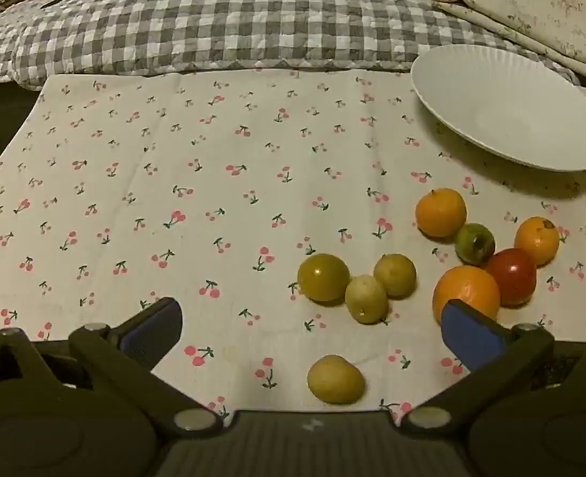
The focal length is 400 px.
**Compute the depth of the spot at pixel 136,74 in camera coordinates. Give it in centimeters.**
41.1 centimeters.

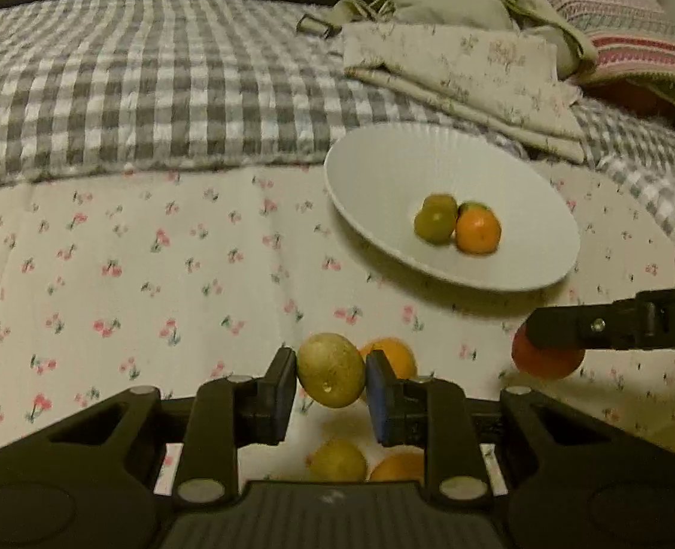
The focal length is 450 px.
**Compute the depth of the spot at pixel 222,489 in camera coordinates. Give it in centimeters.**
6.3 centimeters.

